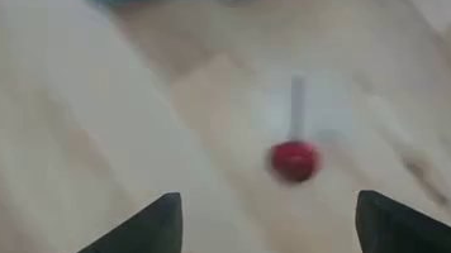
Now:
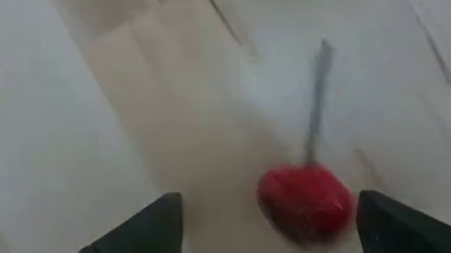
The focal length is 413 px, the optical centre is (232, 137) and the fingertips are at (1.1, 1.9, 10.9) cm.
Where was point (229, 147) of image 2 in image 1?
[249, 135]
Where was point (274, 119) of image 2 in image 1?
[273, 118]
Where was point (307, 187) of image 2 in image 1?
[295, 152]
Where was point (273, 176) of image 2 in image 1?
[275, 148]
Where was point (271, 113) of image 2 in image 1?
[271, 115]
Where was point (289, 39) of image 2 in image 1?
[277, 75]
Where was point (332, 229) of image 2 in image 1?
[310, 172]
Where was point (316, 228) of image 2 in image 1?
[302, 173]
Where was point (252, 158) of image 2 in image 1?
[263, 140]
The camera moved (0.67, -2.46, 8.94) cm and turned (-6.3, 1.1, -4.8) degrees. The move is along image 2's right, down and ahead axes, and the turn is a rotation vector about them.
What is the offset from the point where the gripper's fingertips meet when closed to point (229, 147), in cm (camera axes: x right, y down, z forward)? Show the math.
Same point in image 1: (249, 135)
Lens distortion: small
Without the rotation = (249, 135) rotated by (6.3, -1.1, 4.8) degrees = (243, 91)
Parallax in y = 91 - 147 = -56 px
Pixels from centre = 91 - 137 = -46 px
Depth = (focal length * move down - pixels from centre * move ahead) / parallax = (413 * (-2.46) - (-46) * 8.94) / (-56) = (-1015.98 - (-411.24)) / (-56) = -604.74 / (-56) = 10.8 cm
Right of the camera = (x - centre x) * depth / focal length = (229 - 232) * 10.8 / 413 = -0.1 cm
Down from the camera = (y - centre y) * depth / focal length = (147 - 137) * 10.8 / 413 = 0.3 cm
Offset = (right, down, depth) - fingertips = (-0.1, 0.3, 10.8) - (1.1, 1.9, 10.9) = (-1.2, -1.6, -0.1) cm
Between the fingers? maybe
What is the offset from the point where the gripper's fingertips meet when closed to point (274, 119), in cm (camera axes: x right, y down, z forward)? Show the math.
Same point in image 1: (273, 118)
Lens distortion: small
Without the rotation = (273, 118) rotated by (6.3, -1.1, 4.8) degrees = (269, 75)
Parallax in y = 75 - 119 = -44 px
Pixels from centre = 75 - 137 = -62 px
Depth = (focal length * move down - pixels from centre * move ahead) / parallax = (413 * (-2.46) - (-62) * 8.94) / (-44) = (-1015.98 - (-554.28)) / (-44) = -461.7 / (-44) = 10.5 cm
Right of the camera = (x - centre x) * depth / focal length = (274 - 232) * 10.5 / 413 = 1.1 cm
Down from the camera = (y - centre y) * depth / focal length = (119 - 137) * 10.5 / 413 = -0.5 cm
Offset = (right, down, depth) - fingertips = (1.1, -0.5, 10.5) - (1.1, 1.9, 10.9) = (0.0, -2.4, -0.4) cm
Between the fingers? no
